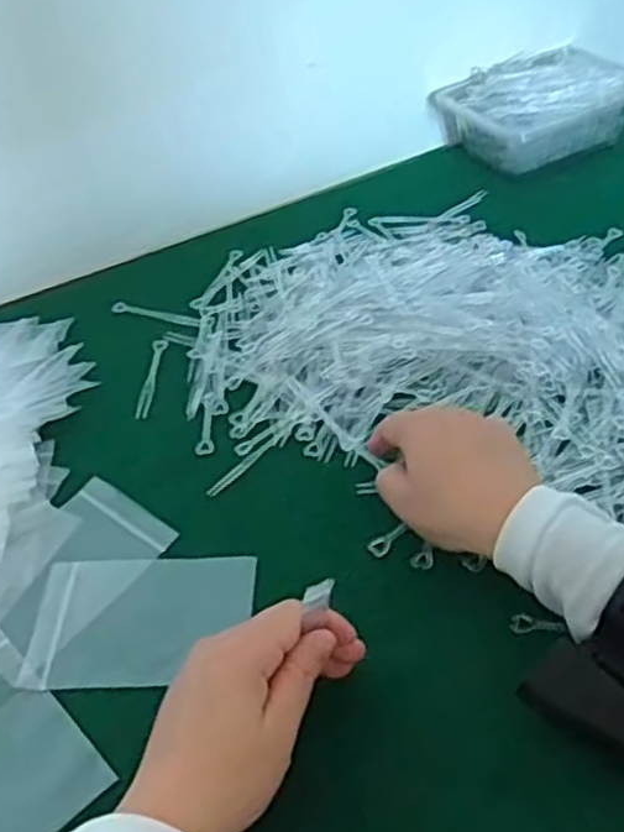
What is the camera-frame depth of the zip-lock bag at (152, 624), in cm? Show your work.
Opposite edges: (34, 621), (250, 615)
Physical size across the line of sight ~ 12.2 cm
Apparent size = sqrt((250 - 34)**2 + (621 - 615)**2) = 216 px
Focal length ~ 840 px
Depth = focal length * physical size / apparent size = 840 * 12.2 / 216 = 47.4 cm
